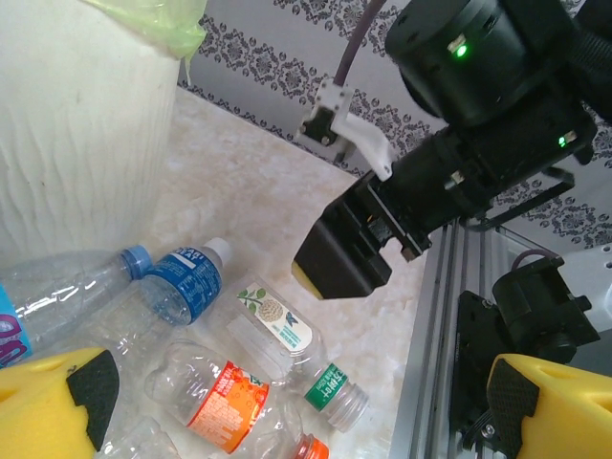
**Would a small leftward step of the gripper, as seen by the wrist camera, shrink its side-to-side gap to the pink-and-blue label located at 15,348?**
Yes.

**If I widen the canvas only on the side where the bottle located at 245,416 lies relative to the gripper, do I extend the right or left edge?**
Left.

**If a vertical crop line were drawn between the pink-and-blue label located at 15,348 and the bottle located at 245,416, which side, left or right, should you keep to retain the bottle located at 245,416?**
Right.

